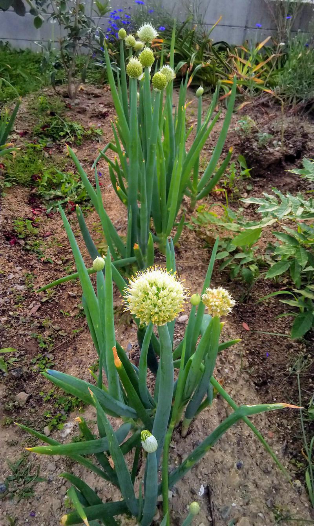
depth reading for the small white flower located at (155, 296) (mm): 551
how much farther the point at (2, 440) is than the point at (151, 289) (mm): 310
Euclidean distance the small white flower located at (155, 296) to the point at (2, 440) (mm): 495
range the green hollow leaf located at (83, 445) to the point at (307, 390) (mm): 471
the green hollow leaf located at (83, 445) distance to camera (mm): 603
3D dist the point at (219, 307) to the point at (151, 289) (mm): 108
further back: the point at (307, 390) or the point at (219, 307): point at (307, 390)
